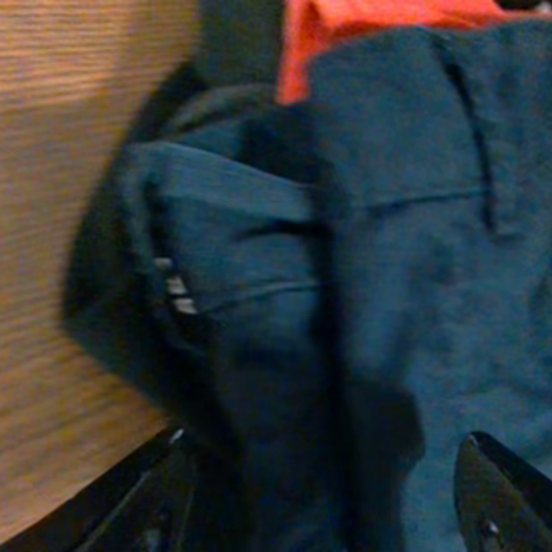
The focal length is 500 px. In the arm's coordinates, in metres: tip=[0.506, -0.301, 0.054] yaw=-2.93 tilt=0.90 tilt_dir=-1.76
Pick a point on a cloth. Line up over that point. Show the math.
Cloth: pixel (324, 22)
Where the gripper would land: (299, 458)
Error right in the image: about -0.003 m
Error up in the image: about 0.107 m
Image right, in the arm's axes = (cos(yaw), sin(yaw)) = (cos(-2.93), sin(-2.93)) = (-0.978, -0.210)
Image up, in the arm's axes = (-sin(yaw), cos(yaw)) = (0.210, -0.978)
Move = error right * image right + error up * image up = -0.003 * (-0.978, -0.210) + 0.107 * (0.210, -0.978) = (0.025, -0.104) m
Target = tip + move = (0.506, -0.301) + (0.025, -0.104) = (0.531, -0.405) m
Distance to move = sqrt(0.025^2 + (-0.104)^2) = 0.107 m
Lined up before moving (within 0.02 m)? 0.107 >= 0.02, so no
